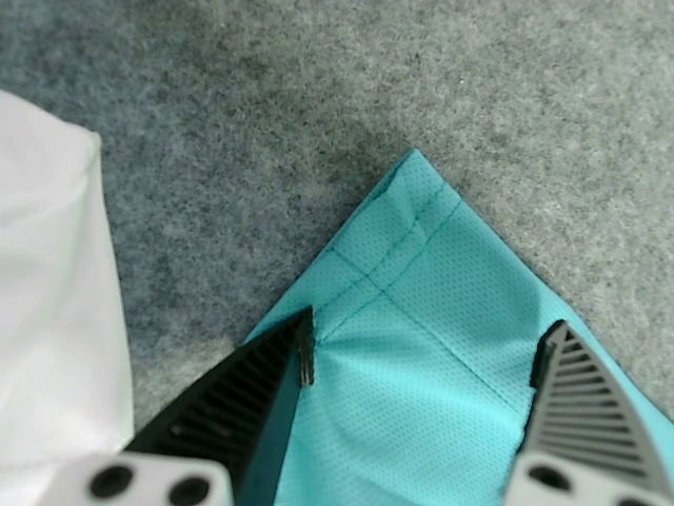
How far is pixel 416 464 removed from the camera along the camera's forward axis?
0.148 metres

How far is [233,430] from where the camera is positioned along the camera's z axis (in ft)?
0.291

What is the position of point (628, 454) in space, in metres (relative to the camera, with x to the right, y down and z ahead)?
(0.050, 0.035, 0.081)

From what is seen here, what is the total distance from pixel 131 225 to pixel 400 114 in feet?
0.269

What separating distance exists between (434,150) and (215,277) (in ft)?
0.245

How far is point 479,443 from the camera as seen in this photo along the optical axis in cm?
15.2

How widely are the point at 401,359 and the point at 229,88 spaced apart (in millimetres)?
91

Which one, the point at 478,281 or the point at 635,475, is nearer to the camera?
the point at 635,475

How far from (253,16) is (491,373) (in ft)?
0.406

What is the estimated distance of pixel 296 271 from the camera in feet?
0.463

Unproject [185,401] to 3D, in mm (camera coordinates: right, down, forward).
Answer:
(-28, 29, 94)

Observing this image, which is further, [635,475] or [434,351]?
[434,351]

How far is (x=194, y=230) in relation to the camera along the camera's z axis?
133 millimetres

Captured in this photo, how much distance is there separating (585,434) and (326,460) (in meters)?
0.081

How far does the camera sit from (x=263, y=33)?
129 millimetres

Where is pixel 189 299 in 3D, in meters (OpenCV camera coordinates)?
(-0.040, 0.014, 0.136)

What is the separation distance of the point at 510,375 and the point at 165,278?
0.351 ft

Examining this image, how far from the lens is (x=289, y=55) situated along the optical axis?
132 mm

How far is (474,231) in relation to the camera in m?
0.145

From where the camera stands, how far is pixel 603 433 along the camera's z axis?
0.085 meters
